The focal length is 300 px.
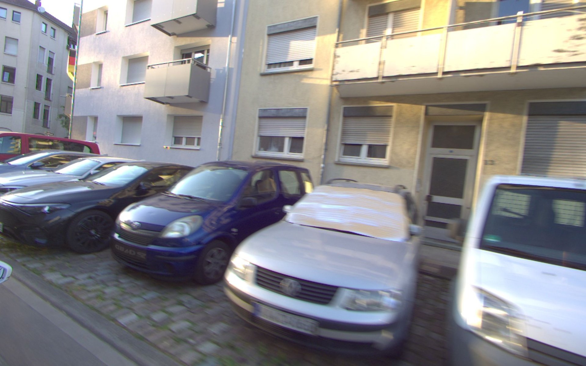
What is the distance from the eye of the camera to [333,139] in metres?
9.09

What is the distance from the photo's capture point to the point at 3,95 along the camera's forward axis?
118 feet

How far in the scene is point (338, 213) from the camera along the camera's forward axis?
356 cm

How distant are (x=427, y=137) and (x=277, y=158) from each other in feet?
15.2

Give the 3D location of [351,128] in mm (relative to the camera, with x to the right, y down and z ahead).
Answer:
(1694, -1782, 8905)

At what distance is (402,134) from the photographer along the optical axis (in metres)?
8.05

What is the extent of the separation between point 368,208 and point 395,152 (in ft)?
16.6

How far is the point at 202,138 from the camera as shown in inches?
462

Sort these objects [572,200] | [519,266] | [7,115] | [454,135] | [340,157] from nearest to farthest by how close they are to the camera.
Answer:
[519,266]
[572,200]
[454,135]
[340,157]
[7,115]

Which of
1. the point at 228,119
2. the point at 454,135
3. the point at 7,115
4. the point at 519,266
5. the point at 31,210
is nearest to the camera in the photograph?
the point at 519,266

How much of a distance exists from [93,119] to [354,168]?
15304mm

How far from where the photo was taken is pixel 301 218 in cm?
355

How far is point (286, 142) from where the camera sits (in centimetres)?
1007

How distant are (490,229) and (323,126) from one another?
6.83 m

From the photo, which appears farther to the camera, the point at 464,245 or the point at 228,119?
the point at 228,119

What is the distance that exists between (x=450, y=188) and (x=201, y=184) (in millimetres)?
6508

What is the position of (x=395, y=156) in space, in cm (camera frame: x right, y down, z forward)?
(272, -90, 813)

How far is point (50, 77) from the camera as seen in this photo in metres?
39.9

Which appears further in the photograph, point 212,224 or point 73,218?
point 73,218

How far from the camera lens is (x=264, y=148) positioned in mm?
12675

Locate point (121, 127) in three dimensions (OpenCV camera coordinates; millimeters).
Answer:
(-8695, -3051, 15105)

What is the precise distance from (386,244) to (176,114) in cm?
1181

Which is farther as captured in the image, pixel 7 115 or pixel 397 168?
pixel 7 115
